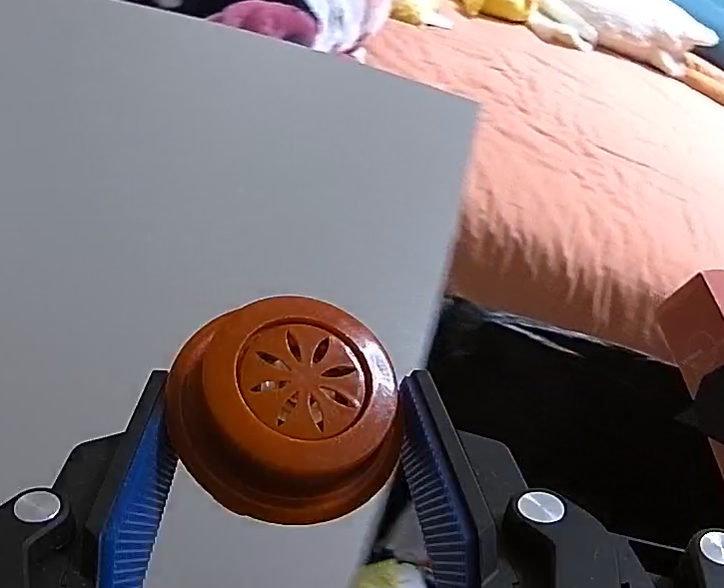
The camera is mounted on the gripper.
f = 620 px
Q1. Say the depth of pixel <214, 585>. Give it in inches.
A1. 7.0 in

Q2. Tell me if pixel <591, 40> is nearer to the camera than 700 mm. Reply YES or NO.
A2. NO

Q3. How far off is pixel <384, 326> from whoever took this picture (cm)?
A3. 26.6 cm

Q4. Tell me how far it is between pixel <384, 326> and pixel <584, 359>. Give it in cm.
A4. 21.4 cm

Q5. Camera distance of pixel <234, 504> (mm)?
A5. 100 mm

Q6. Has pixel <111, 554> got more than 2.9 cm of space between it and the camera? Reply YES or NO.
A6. YES

